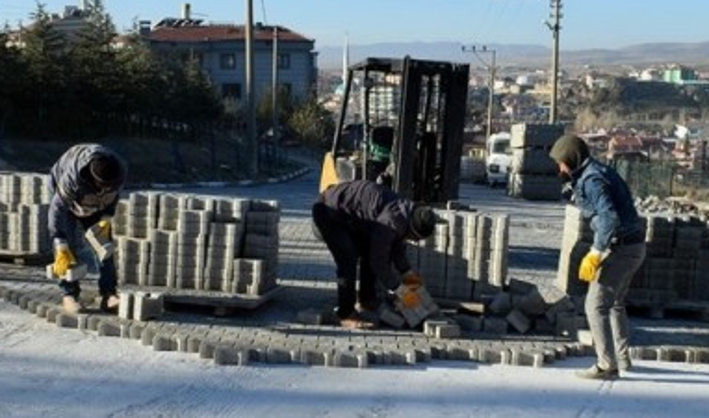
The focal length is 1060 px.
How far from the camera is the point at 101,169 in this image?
28.1ft

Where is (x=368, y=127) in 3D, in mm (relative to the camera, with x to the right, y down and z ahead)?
(178, -1062, 13926)

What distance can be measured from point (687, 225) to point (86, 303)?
5833 mm

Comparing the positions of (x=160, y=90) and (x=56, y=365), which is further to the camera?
(x=160, y=90)

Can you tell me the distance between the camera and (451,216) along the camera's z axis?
397 inches

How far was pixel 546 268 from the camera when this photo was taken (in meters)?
14.2

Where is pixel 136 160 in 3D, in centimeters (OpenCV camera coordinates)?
(-735, -162, 3561)

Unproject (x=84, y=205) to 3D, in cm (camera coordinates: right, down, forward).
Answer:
(-228, -3, 888)

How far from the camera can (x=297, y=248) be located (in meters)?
15.0

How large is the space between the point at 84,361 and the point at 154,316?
124cm

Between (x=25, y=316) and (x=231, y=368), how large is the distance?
7.96 feet

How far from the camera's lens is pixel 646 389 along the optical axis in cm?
765

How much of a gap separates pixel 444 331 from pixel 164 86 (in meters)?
32.2

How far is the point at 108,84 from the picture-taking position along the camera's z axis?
35178 millimetres

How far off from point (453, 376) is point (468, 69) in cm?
696

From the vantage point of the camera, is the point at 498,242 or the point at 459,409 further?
the point at 498,242

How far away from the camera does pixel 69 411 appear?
21.1 ft

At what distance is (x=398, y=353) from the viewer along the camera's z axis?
793 cm

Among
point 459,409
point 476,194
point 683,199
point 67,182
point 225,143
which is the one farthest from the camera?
point 225,143

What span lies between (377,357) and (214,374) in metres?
1.24

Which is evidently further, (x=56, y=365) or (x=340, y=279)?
(x=340, y=279)

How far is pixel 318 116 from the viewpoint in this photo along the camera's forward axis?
187 feet

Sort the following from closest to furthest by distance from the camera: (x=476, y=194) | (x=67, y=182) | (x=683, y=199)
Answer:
1. (x=67, y=182)
2. (x=683, y=199)
3. (x=476, y=194)
